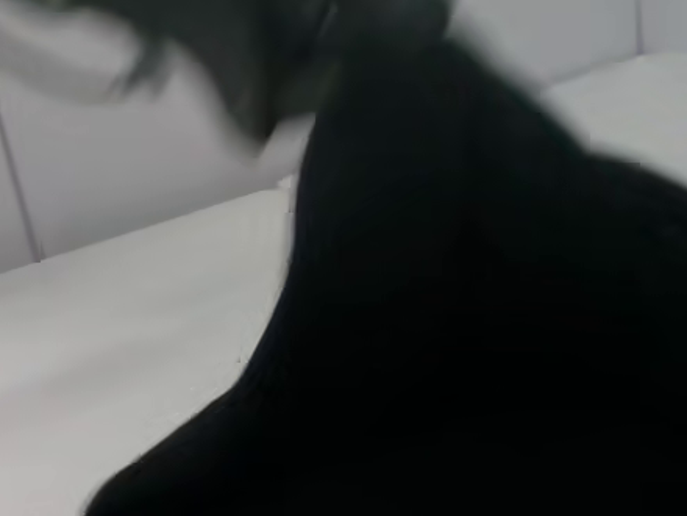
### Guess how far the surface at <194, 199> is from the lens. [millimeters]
921 mm.

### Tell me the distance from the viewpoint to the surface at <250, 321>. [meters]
0.578 m.

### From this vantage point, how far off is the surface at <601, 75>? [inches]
45.4 in.

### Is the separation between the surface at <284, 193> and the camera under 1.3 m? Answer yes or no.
Yes.

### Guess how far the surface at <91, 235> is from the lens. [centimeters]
87.3 cm.

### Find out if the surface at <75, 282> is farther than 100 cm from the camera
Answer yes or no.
No.

